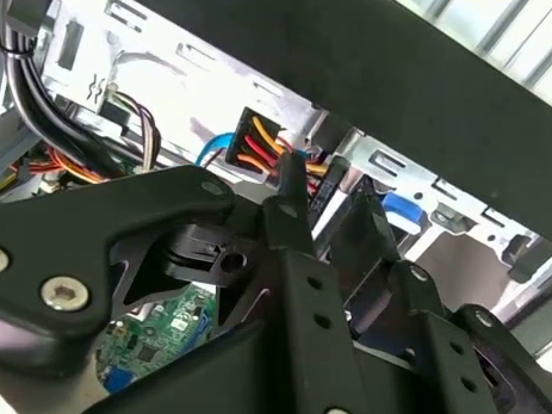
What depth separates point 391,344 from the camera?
0.351 feet

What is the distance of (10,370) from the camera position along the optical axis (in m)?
0.065

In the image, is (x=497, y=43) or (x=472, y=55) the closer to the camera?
(x=472, y=55)

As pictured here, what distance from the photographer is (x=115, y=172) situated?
0.256 meters

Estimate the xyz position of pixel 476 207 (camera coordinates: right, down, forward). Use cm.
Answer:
(7.0, 0.0, 16.1)

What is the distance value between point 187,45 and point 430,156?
8.1 centimetres

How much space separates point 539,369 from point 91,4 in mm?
150

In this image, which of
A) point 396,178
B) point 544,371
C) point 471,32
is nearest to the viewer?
point 544,371

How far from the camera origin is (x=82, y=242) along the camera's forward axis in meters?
0.078

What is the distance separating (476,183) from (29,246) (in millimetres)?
130

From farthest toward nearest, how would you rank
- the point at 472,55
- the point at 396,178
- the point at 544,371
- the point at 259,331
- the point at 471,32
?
the point at 471,32 → the point at 396,178 → the point at 472,55 → the point at 544,371 → the point at 259,331

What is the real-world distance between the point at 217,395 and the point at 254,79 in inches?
3.94

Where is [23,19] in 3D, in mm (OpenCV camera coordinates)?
(-73, -54, 139)

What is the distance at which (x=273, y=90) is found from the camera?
0.474ft

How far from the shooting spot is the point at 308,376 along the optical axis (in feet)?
0.224

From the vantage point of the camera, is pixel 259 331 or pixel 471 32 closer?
pixel 259 331

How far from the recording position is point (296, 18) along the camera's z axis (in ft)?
0.430

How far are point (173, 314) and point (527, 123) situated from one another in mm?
343

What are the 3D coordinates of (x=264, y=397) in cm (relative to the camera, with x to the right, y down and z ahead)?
(-0.2, 2.9, 7.0)

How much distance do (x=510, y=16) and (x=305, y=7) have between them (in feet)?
0.704

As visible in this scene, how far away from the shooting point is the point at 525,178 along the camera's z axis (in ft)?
0.491

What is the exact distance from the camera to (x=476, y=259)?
9.54 inches

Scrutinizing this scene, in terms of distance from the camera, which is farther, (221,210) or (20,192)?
(20,192)
